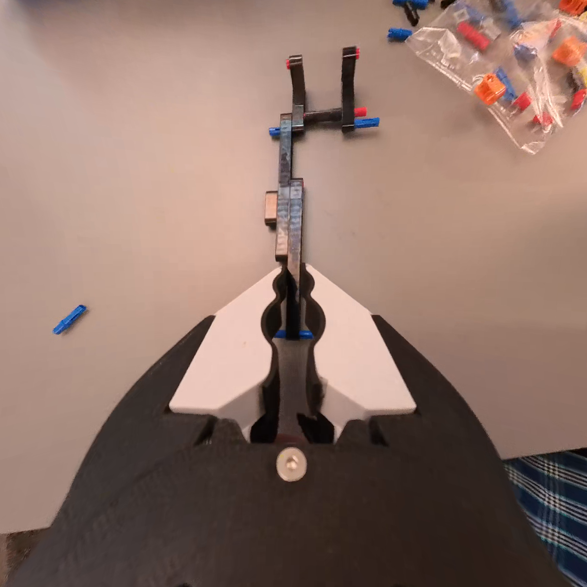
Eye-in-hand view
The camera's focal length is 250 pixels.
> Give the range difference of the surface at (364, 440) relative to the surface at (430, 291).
-94 millimeters
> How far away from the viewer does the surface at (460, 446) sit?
56 millimeters
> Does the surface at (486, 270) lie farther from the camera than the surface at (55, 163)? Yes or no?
no
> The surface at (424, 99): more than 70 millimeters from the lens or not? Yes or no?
yes
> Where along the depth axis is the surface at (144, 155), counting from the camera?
181 millimeters
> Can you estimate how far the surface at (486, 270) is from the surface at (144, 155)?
245 millimeters
